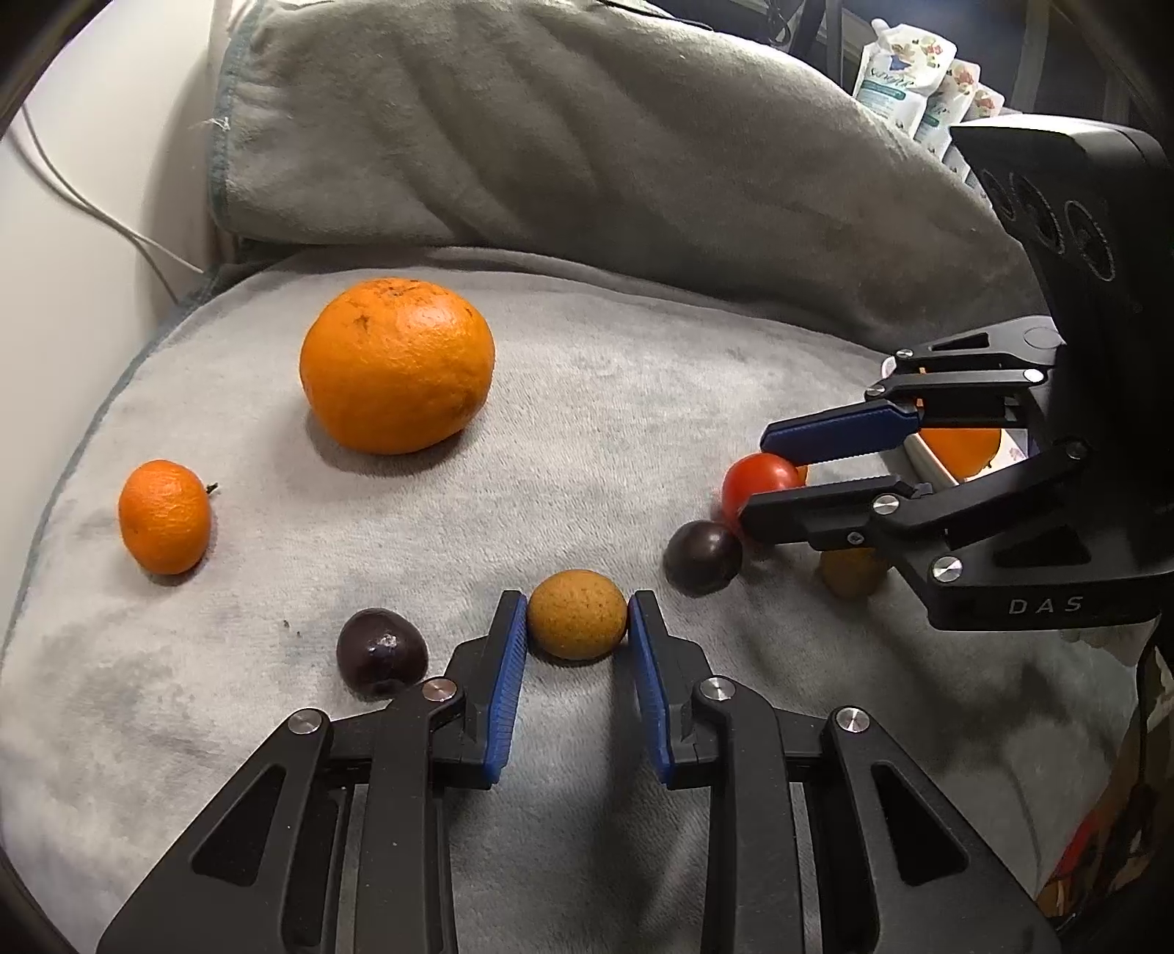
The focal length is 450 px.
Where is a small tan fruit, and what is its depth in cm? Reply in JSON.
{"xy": [577, 615], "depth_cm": 11.0}
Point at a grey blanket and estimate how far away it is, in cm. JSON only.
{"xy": [624, 351], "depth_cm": 22.4}
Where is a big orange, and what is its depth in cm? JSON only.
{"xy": [396, 365], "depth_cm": 12.3}
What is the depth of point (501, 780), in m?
0.093
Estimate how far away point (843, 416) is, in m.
0.134
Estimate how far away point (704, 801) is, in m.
0.095
